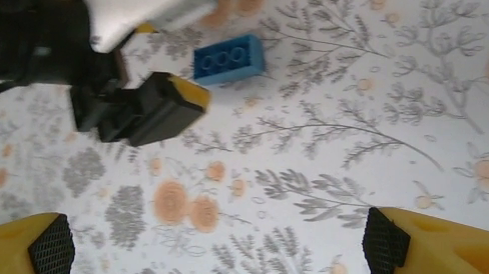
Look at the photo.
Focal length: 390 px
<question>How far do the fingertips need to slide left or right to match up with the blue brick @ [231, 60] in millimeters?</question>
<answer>Right: 17 millimetres.</answer>
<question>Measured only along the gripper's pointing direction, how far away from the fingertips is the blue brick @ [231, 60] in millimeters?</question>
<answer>Around 252 millimetres.</answer>
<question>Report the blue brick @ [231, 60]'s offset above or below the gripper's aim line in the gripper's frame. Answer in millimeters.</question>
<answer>Down: 60 millimetres.</answer>
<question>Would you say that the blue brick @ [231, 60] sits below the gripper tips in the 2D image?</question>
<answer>No.</answer>
